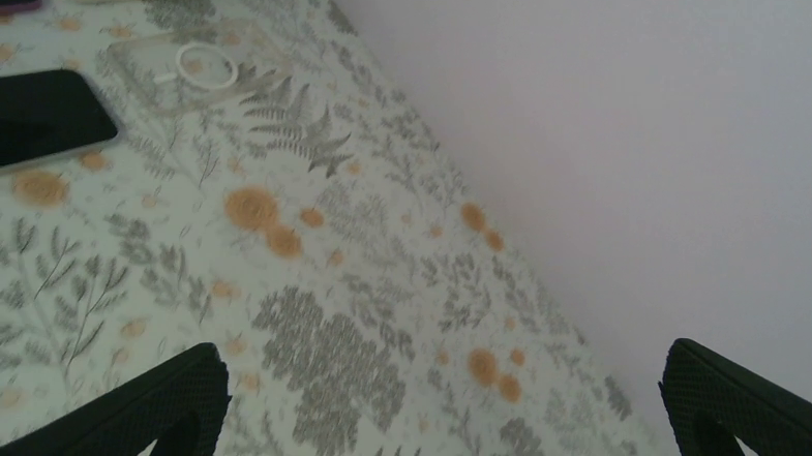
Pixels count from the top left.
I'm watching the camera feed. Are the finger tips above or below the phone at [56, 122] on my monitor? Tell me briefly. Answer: The finger tips appear below the phone at [56, 122] in the photo.
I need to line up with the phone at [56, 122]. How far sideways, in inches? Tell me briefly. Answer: Estimate: 11.5 in left.
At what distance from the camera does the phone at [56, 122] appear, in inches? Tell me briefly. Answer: Roughly 12.8 in from the viewpoint.
